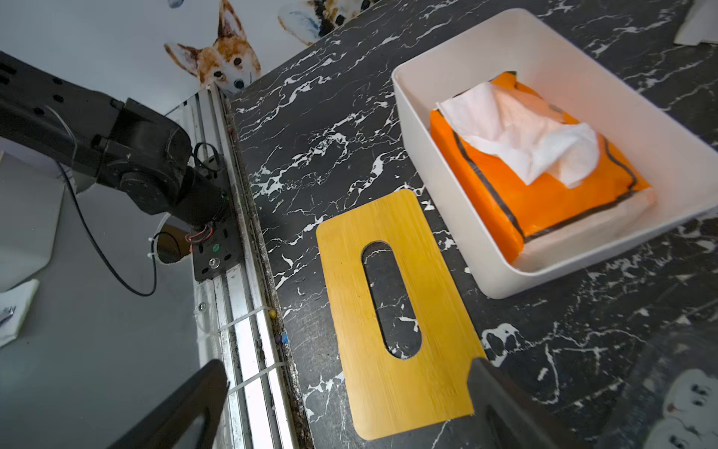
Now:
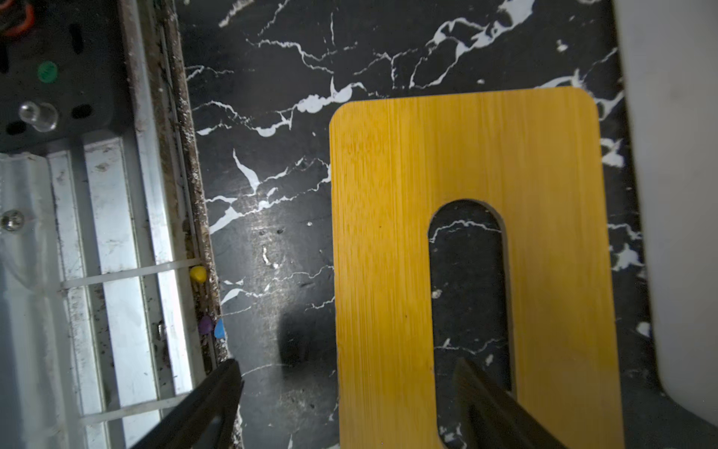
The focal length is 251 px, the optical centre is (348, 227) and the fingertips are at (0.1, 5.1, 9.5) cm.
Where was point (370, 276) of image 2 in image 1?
[341, 285]
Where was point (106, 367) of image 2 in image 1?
[236, 365]
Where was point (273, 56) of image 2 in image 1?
[293, 216]
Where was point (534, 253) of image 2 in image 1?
[406, 253]
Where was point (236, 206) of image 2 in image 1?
[285, 275]
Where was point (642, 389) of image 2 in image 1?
[477, 298]
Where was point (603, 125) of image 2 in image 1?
[420, 197]
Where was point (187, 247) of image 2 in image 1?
[267, 302]
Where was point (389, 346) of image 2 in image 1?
[354, 312]
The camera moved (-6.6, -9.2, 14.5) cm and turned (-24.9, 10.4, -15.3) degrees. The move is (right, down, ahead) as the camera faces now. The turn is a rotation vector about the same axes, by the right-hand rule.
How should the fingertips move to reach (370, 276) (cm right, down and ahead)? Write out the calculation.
Match in image 1: (341, 285)
Lens distortion: small
Corrected for the turn = (341, 285) rotated by (24.9, -10.4, 15.3) degrees = (294, 165)
Shift in y = 165 - 276 = -111 px
Pixels from centre = 165 - 227 = -62 px
Depth = (focal length * move down - pixels from centre * move ahead) / shift = (251 * (-9.2) - (-62) * 14.5) / (-111) = (-2309.2 - (-899)) / (-111) = -1410.2 / (-111) = 12.7 cm
Right of the camera: about 1.1 cm
Down from the camera: about 2.3 cm
From the fingertips = (right, down, depth) - fingertips = (1.1, 2.3, 12.7) - (0.1, 5.1, 9.5) = (1.0, -2.8, 3.2) cm
Between the fingers? no
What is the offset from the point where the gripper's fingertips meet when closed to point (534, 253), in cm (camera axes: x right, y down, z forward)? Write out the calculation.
Match in image 1: (406, 253)
Lens distortion: small
Corrected for the turn = (406, 253) rotated by (24.9, -10.4, 15.3) degrees = (367, 151)
Shift in x = 367 - 534 = -167 px
Pixels from centre = 367 - 348 = 19 px
Depth = (focal length * move right - pixels from centre * move ahead) / shift = (251 * (-6.6) - 19 * 14.5) / (-167) = (-1656.6 - 275.5) / (-167) = -1932.1 / (-167) = 11.6 cm
Right of the camera = (x - centre x) * depth / focal length = (534 - 348) * 11.6 / 251 = 8.6 cm
Down from the camera = (y - centre y) * depth / focal length = (253 - 227) * 11.6 / 251 = 1.2 cm
From the fingertips = (right, down, depth) - fingertips = (8.6, 1.2, 11.6) - (0.1, 5.1, 9.5) = (8.5, -3.9, 2.1) cm
Between the fingers? no
